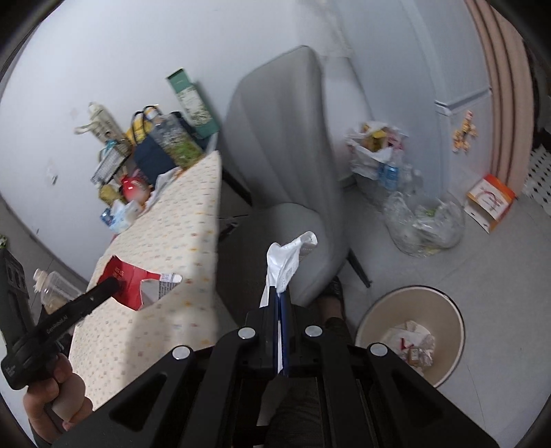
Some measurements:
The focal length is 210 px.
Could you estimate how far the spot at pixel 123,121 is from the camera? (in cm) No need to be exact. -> About 74 cm.
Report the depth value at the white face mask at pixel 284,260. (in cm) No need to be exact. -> The white face mask at pixel 284,260 sits about 13 cm away.
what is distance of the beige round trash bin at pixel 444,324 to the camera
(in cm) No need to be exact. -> 34 cm from the camera.
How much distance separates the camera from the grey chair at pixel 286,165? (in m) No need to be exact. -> The grey chair at pixel 286,165 sits about 0.62 m away.
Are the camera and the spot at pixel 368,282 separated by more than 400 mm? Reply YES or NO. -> YES
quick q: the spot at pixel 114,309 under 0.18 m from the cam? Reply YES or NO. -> NO
